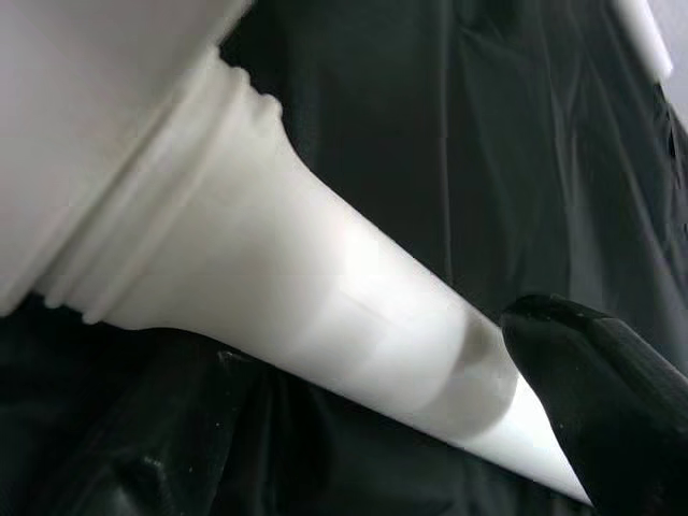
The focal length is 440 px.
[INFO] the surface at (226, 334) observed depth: 0.075 m
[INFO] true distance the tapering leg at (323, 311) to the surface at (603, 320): 0.048 m
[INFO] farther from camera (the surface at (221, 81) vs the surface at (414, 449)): the surface at (414, 449)
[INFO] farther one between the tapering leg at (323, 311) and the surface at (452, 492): the surface at (452, 492)
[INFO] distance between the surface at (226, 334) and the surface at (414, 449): 0.067 m
